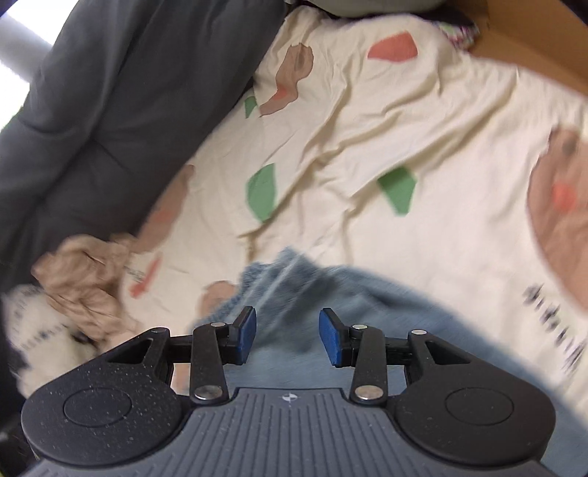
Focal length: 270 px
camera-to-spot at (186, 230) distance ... 427 mm
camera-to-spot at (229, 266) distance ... 351 mm
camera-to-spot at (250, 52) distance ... 401 mm
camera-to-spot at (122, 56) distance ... 310 mm
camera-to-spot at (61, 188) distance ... 396 mm
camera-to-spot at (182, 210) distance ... 451 mm
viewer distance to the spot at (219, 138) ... 471 mm
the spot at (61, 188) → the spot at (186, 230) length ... 306 mm
